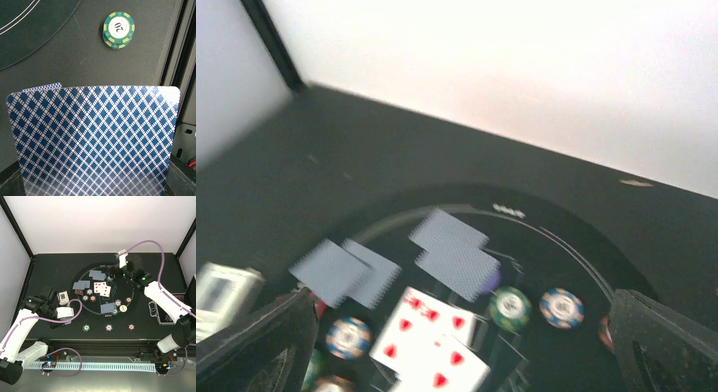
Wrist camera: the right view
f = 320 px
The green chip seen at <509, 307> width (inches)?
About 1.7 inches across.
